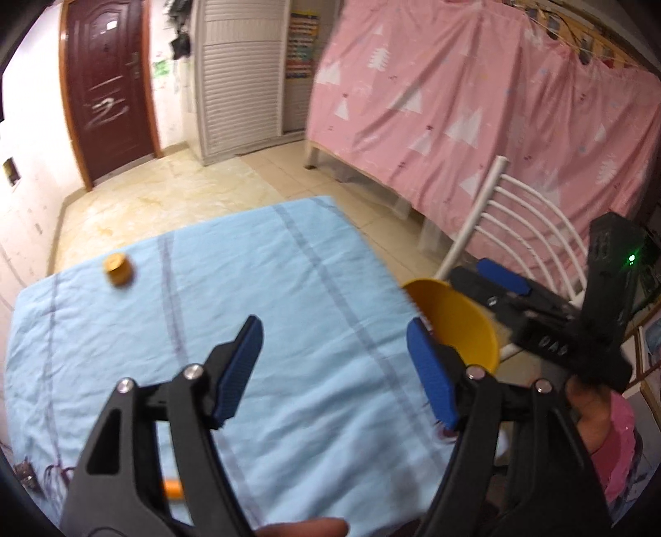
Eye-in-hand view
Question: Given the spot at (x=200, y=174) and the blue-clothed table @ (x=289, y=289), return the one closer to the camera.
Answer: The blue-clothed table @ (x=289, y=289).

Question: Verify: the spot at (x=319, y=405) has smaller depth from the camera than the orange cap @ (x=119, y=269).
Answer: Yes.

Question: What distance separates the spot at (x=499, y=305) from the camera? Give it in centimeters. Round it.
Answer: 13 cm.

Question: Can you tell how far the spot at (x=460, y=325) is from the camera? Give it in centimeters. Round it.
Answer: 44 cm.

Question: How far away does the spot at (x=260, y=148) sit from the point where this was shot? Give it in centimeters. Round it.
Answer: 210 cm.

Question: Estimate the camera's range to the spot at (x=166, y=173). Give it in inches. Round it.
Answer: 68 in.

